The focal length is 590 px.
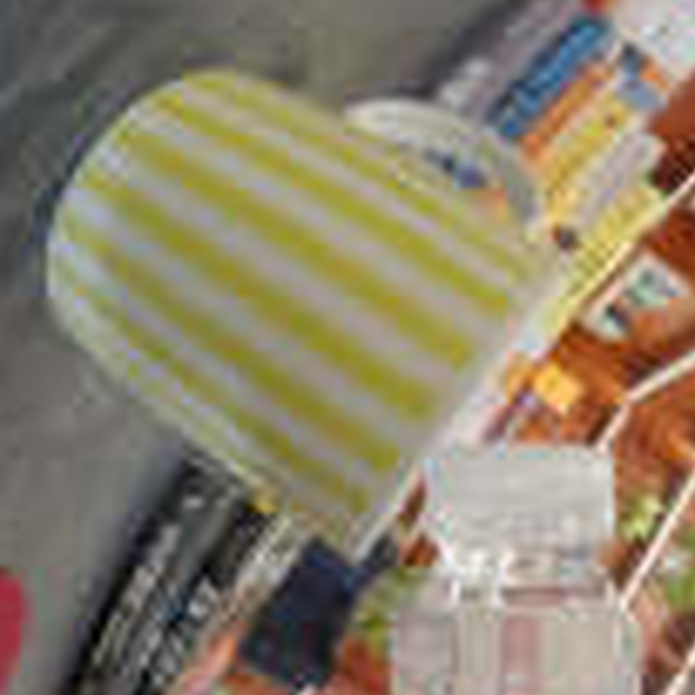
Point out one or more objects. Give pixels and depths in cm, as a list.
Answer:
- yellow-and-white striped cup [307,266]: 9.4 cm

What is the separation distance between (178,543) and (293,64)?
7.98 inches

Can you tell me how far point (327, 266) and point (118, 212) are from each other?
0.150ft

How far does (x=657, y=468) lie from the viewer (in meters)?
2.31

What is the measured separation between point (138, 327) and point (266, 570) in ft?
0.89

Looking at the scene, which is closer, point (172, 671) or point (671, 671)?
point (172, 671)

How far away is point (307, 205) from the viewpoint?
0.10m

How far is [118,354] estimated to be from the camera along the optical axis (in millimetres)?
114

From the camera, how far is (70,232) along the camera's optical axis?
109mm

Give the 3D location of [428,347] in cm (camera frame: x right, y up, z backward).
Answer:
(1.2, 0.0, -8.7)

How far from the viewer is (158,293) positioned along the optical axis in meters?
0.10

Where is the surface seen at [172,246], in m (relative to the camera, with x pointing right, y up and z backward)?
(-0.032, 0.019, -0.101)

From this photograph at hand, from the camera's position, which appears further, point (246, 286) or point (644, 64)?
point (644, 64)

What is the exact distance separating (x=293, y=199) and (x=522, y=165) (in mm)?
84

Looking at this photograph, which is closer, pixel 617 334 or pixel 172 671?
pixel 172 671

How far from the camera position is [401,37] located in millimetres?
180

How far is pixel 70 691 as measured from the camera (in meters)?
0.24

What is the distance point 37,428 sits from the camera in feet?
0.48
